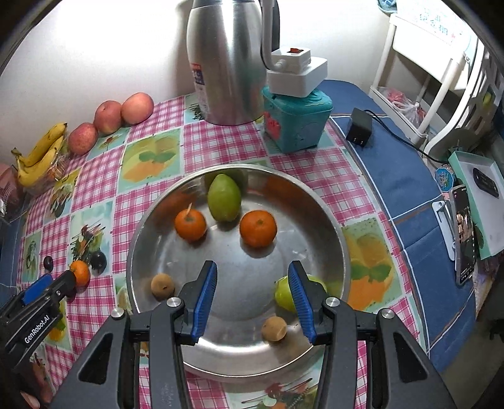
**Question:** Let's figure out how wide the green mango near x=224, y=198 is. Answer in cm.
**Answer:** Around 3.8 cm, I'd say.

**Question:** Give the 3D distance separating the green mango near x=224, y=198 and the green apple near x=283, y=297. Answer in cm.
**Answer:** Approximately 11.8 cm.

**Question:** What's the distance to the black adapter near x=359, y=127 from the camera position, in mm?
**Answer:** It's about 255 mm away.

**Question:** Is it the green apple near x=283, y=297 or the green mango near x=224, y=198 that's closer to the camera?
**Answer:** The nearer one is the green apple.

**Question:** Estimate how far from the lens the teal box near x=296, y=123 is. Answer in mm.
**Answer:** Its depth is about 218 mm.

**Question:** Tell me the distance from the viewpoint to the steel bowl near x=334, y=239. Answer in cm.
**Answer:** It's 18.8 cm away.

